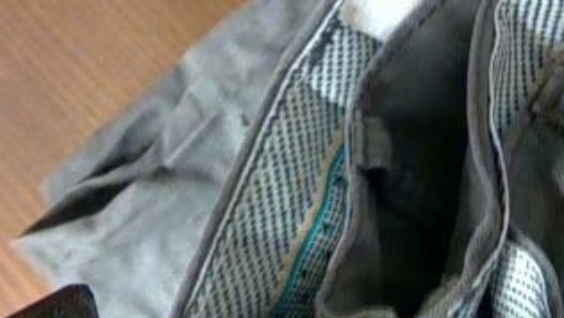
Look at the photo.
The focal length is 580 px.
Out of the surface at (x=165, y=249) and the surface at (x=65, y=179), which one is the farther away?
Of the surface at (x=165, y=249) and the surface at (x=65, y=179), the more remote from the camera is the surface at (x=65, y=179).
Out of the surface at (x=74, y=8) and the surface at (x=447, y=74), which one is the farther away?
Of the surface at (x=74, y=8) and the surface at (x=447, y=74), the more remote from the camera is the surface at (x=74, y=8).
How far off is the surface at (x=500, y=90) from whoever took this picture?
The camera's distance to the surface at (x=500, y=90) comes out to 10.2 cm.
